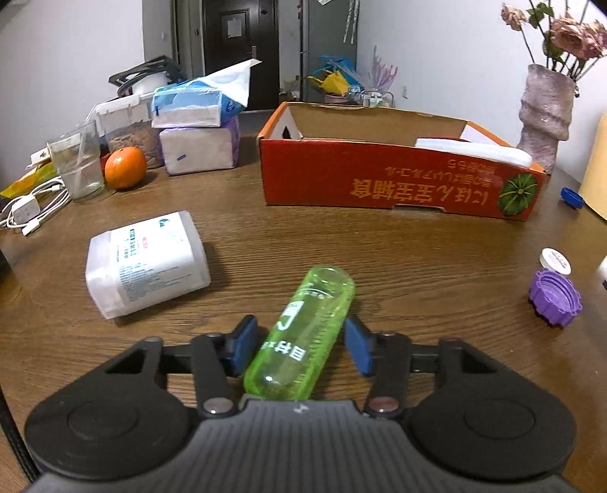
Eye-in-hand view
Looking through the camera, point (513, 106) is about 722 millimeters away.
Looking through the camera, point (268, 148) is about 243 millimeters away.
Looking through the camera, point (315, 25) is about 2119 millimeters away.
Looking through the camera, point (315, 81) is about 2365 millimeters away.
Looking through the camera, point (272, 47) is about 3552 millimeters away.
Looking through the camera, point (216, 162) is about 357 millimeters away.
